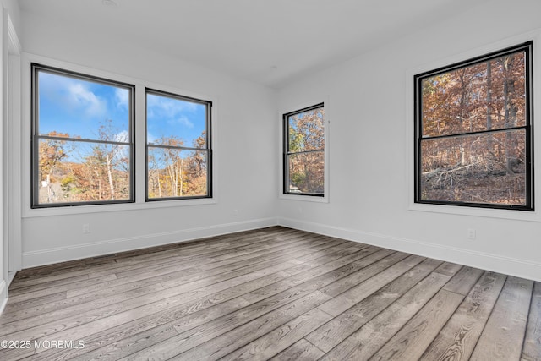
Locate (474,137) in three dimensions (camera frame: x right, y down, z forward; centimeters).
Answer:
(237, -50, 301)

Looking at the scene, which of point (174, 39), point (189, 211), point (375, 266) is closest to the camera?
point (375, 266)

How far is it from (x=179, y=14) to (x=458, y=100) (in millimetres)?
3501

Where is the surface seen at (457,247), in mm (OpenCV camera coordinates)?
(2228, 794, 3082)

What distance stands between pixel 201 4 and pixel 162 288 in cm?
301

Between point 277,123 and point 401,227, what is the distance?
3162 millimetres

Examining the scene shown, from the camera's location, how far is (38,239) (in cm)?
303

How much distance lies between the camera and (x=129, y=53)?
145 inches

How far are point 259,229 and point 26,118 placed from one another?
3.72 metres

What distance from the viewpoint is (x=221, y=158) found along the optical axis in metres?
4.69

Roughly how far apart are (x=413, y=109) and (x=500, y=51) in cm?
98

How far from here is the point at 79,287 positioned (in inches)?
96.7

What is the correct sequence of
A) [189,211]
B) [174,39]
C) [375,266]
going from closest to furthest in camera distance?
[375,266]
[174,39]
[189,211]

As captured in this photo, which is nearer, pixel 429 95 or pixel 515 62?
pixel 515 62

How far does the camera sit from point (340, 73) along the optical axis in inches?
170

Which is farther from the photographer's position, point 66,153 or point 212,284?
point 66,153

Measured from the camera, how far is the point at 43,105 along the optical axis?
124 inches

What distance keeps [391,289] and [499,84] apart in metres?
2.55

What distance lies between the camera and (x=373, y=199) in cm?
389

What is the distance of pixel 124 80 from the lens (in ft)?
12.0

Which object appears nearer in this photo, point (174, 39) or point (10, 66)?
point (10, 66)

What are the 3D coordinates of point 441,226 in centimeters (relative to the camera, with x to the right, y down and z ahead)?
(212, 57, 321)

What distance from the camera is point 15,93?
284 centimetres
